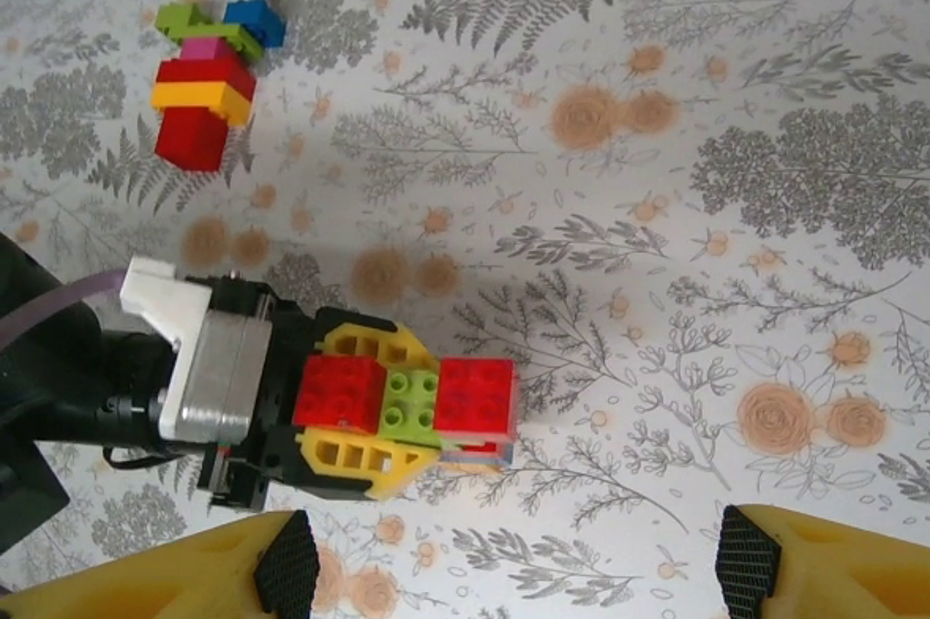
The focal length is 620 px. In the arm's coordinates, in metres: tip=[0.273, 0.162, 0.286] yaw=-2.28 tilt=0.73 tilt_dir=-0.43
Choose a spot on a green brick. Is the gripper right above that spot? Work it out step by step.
Green brick: at (414, 403)
Spot straight below the gripper: (629, 482)
Gap right in the picture: about -0.087 m
Gap up in the picture: about 0.039 m
Picture right, in the arm's axes = (cos(yaw), sin(yaw)) = (cos(-2.28), sin(-2.28)) = (-0.651, -0.759)
Picture up, in the arm's axes = (-sin(yaw), cos(yaw)) = (0.759, -0.651)
Move = gap right * picture right + gap up * picture up = -0.087 * (-0.651, -0.759) + 0.039 * (0.759, -0.651) = (0.086, 0.041) m
New position = tip + move = (0.273, 0.162) + (0.086, 0.041) = (0.359, 0.203) m
Distance to move = sqrt(0.086^2 + 0.041^2) = 0.095 m
Lined up (within 0.02 m)? 0.095 >= 0.02, so no
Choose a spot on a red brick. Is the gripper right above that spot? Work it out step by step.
Red brick: at (340, 393)
Spot straight below the gripper: (629, 482)
Gap right in the picture: about -0.113 m
Gap up in the picture: about 0.041 m
Picture right, in the arm's axes = (cos(yaw), sin(yaw)) = (cos(-2.28), sin(-2.28)) = (-0.651, -0.759)
Picture up, in the arm's axes = (-sin(yaw), cos(yaw)) = (0.759, -0.651)
Move = gap right * picture right + gap up * picture up = -0.113 * (-0.651, -0.759) + 0.041 * (0.759, -0.651) = (0.105, 0.059) m
New position = tip + move = (0.273, 0.162) + (0.105, 0.059) = (0.378, 0.221) m
Distance to move = sqrt(0.105^2 + 0.059^2) = 0.120 m
Lined up (within 0.02 m)? 0.120 >= 0.02, so no
